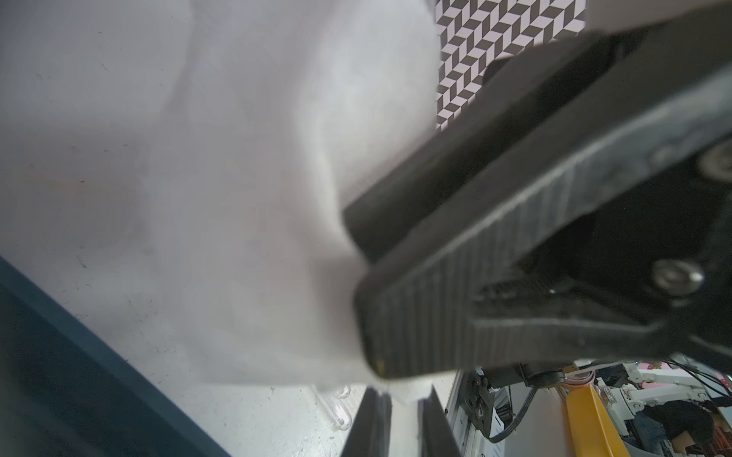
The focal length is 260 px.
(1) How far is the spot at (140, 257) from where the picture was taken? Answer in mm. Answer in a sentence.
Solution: It's 178 millimetres away.
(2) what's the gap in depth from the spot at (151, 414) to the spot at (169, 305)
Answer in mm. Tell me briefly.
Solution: About 68 millimetres further away.
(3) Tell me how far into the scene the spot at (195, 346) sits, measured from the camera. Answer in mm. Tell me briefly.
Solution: Roughly 175 millimetres.
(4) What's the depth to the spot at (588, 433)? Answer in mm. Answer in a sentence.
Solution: It's roughly 553 millimetres from the lens.
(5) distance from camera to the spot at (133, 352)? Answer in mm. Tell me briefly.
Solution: Depth: 155 millimetres.
